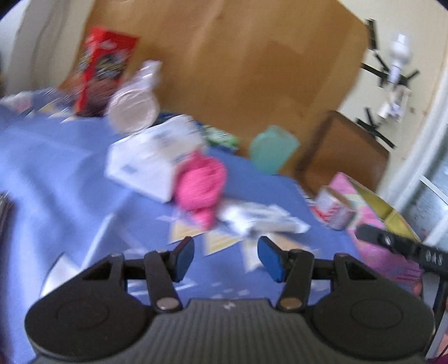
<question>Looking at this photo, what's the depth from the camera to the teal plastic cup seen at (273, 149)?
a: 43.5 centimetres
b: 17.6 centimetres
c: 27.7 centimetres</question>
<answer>a</answer>
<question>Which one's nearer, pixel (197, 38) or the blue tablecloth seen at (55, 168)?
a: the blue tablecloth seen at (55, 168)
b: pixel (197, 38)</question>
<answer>a</answer>
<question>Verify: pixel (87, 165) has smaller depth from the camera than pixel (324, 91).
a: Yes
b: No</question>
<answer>a</answer>
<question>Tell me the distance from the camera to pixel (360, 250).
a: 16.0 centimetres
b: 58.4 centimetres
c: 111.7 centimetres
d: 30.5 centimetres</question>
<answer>d</answer>
